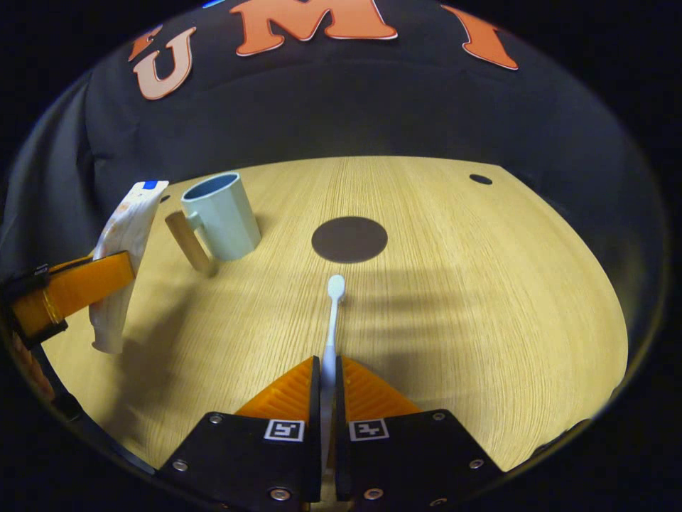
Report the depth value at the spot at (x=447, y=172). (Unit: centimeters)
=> 43.7cm
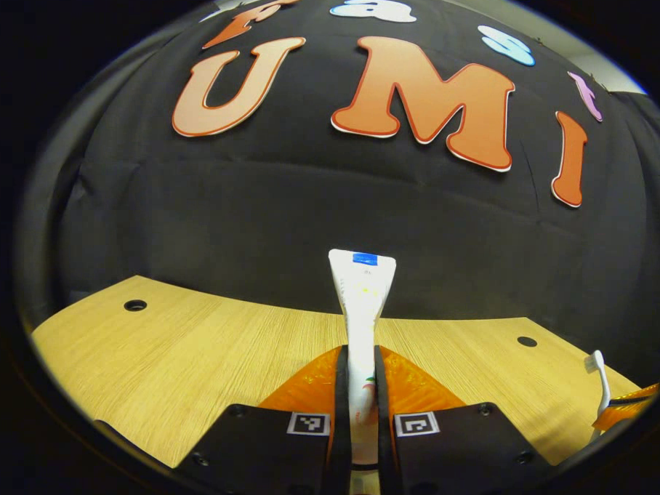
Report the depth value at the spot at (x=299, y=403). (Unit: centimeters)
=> 7.4cm
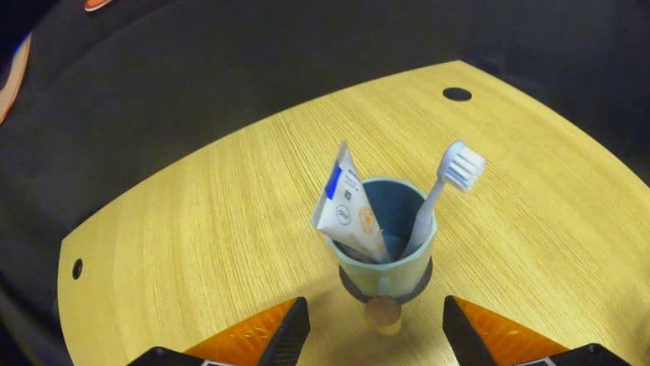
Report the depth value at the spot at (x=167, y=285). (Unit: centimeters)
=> 31.4cm
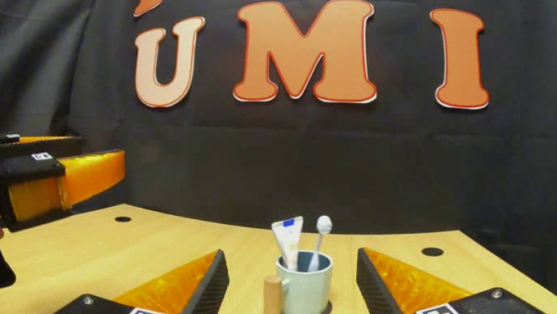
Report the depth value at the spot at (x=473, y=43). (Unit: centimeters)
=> 47.2cm
